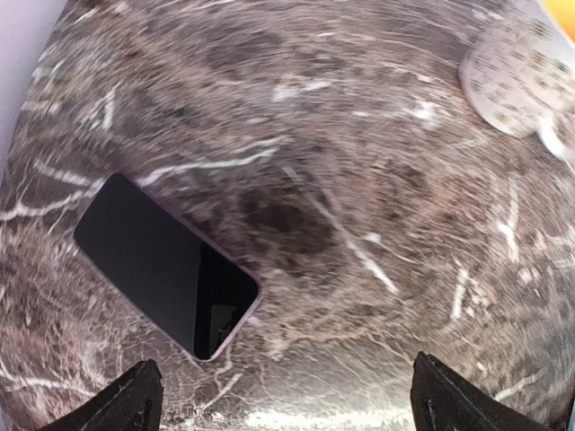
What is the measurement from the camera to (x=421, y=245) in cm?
20.4

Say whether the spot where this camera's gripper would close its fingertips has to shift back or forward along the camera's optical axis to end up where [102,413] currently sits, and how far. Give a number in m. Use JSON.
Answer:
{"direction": "back", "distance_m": 0.035}

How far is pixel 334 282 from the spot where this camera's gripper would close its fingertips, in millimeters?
116

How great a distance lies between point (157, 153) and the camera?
8.66 inches

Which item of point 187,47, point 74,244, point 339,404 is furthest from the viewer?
point 187,47

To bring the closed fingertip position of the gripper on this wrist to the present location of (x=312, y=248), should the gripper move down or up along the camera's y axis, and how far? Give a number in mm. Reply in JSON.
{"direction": "up", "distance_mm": 33}

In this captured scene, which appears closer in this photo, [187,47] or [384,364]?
[384,364]

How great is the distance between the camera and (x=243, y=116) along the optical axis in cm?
22.2

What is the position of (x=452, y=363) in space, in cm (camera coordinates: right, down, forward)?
(13.0, 11.1, 19.0)

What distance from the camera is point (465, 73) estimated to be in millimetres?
208

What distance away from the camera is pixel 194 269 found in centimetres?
19.9

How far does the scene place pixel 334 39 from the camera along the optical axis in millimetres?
232

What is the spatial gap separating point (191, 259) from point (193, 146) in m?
0.084

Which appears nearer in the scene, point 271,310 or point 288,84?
point 271,310

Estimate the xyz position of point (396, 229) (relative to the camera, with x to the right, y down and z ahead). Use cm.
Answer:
(8.2, 0.9, 20.7)

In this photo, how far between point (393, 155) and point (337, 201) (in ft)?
0.184

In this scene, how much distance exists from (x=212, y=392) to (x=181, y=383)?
0.024 meters

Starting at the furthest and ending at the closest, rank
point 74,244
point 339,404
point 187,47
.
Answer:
point 187,47 → point 74,244 → point 339,404

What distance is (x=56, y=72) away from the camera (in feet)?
0.786

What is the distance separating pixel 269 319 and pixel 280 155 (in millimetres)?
114

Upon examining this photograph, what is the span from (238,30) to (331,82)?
0.318 feet

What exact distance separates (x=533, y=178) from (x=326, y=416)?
0.862 feet

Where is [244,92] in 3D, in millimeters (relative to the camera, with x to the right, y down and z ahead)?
(-27, -97, 226)

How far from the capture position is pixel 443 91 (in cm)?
22.3

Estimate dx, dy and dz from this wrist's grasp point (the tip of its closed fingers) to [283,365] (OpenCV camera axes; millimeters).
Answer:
(0, 47, 102)

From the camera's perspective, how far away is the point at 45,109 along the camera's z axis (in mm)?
233
